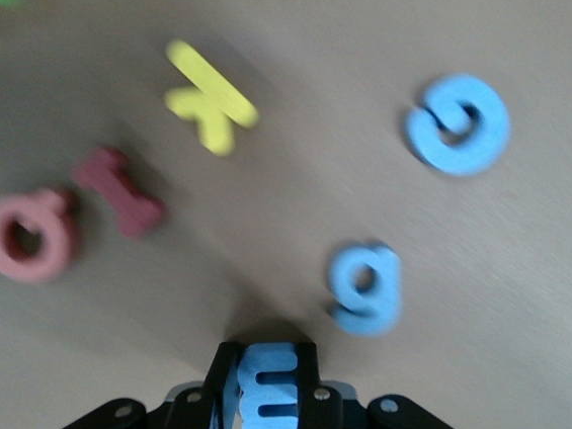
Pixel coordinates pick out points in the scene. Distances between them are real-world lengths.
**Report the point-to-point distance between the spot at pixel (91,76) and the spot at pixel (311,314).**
0.122 metres

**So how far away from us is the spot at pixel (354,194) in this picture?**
0.146 metres

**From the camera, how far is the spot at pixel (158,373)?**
0.162 metres

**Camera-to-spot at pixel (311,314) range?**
0.154 metres

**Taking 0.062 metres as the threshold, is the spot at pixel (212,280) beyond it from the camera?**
yes

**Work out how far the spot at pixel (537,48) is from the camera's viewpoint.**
0.136 metres

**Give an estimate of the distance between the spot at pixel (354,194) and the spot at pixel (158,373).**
0.109 metres

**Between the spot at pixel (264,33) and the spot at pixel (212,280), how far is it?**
0.094 metres

